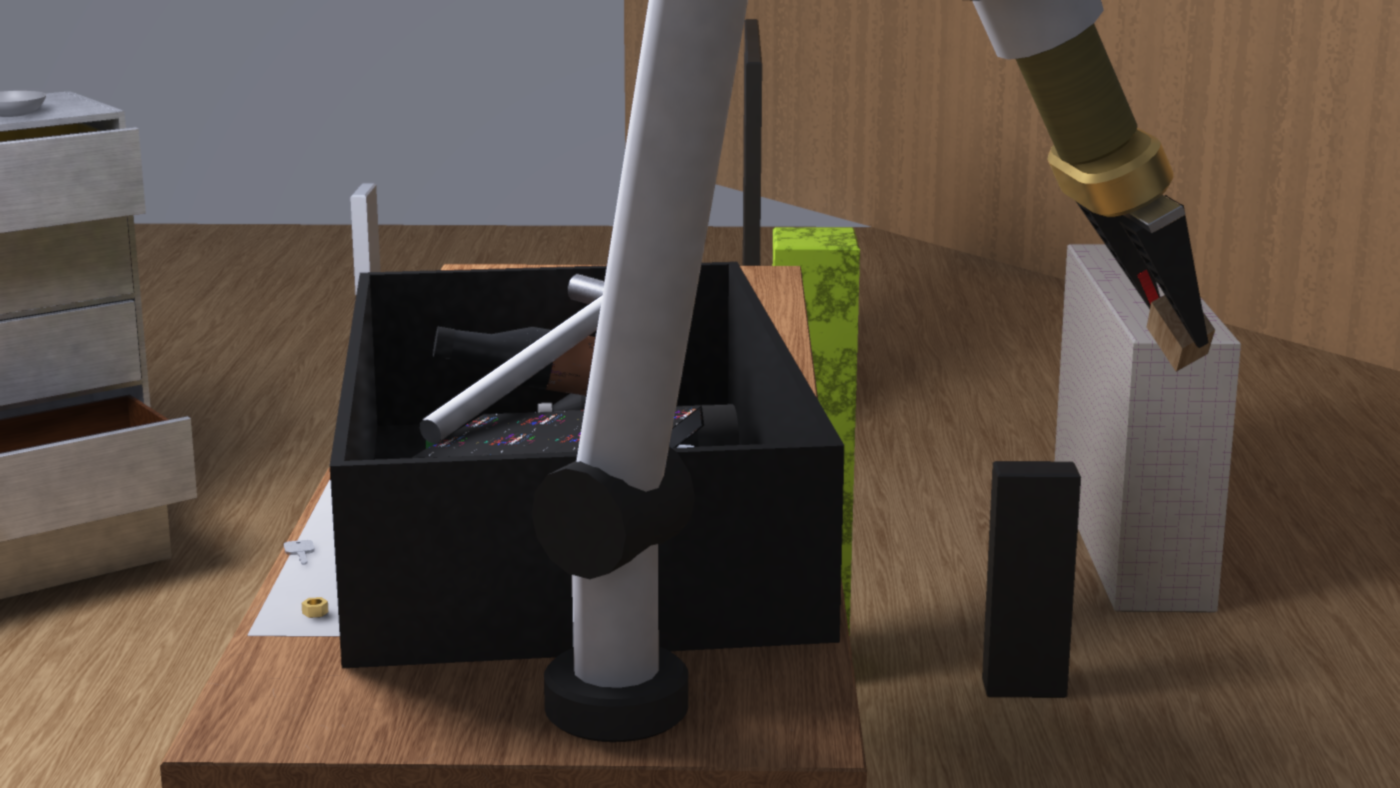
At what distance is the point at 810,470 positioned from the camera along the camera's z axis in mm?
1568

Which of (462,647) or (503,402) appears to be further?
(503,402)

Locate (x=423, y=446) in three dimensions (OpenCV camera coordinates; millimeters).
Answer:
(-287, 55, 2065)

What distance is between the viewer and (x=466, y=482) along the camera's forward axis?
1536 mm

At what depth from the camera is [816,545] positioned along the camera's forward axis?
1.59 meters

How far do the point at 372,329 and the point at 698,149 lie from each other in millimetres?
859

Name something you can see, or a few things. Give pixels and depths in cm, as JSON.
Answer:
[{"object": "key", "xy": [299, 549], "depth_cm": 179.6}]

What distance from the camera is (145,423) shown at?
11.975ft

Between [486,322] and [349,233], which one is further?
[349,233]

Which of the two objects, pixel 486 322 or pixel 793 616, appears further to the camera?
pixel 486 322

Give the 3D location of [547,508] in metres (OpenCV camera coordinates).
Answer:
(-0.109, 0.082, 1.427)

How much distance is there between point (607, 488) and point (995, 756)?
1.75 meters

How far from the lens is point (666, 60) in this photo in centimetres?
128.9

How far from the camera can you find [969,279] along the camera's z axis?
571.8 cm

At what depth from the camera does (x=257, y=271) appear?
5.80m

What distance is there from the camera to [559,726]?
1466 mm

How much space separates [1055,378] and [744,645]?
3318 mm

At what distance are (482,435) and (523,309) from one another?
31.4 cm
